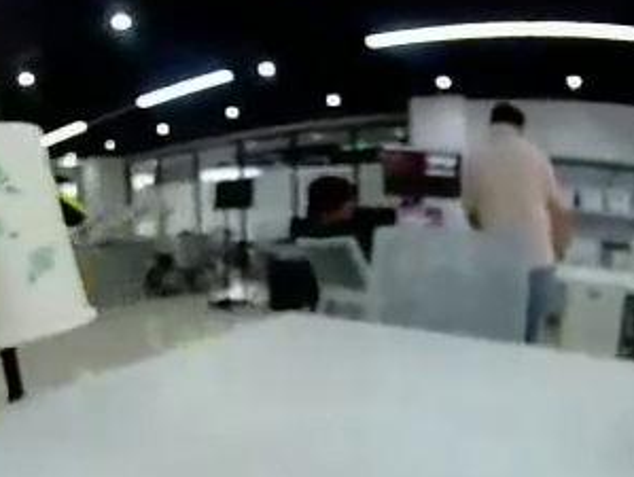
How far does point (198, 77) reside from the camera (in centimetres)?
427.6

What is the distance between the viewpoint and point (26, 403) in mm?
555

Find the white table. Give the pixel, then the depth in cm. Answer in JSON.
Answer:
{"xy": [344, 461], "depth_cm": 47.6}

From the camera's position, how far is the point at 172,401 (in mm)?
624

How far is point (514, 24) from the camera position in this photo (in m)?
2.98

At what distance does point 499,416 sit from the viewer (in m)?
0.60

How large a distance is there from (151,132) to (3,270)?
6261 mm

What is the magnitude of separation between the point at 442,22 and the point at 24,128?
4.21 metres

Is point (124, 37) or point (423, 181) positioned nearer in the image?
point (423, 181)

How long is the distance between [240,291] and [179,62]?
2.82m

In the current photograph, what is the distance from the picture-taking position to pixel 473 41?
4.19 m

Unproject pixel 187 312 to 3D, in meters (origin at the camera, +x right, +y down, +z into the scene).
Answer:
(-1.408, 0.808, 4.728)

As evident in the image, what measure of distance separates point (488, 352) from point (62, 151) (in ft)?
19.96

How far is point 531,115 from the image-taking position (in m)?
4.60

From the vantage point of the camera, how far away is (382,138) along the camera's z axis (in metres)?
5.89

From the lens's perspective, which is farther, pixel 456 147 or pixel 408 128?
pixel 408 128

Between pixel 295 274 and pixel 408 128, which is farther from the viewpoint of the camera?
pixel 408 128

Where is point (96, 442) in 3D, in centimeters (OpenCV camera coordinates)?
(-26.9, 25.3, 47.0)
